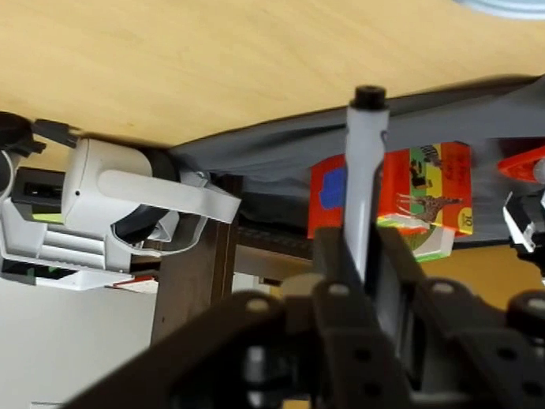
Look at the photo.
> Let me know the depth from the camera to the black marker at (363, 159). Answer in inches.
6.0 inches
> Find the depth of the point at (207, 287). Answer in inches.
27.1 inches
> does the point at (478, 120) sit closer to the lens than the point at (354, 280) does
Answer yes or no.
No
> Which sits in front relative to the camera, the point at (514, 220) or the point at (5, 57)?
The point at (5, 57)
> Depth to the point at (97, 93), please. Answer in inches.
21.9 inches
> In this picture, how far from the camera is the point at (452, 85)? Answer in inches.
19.8 inches
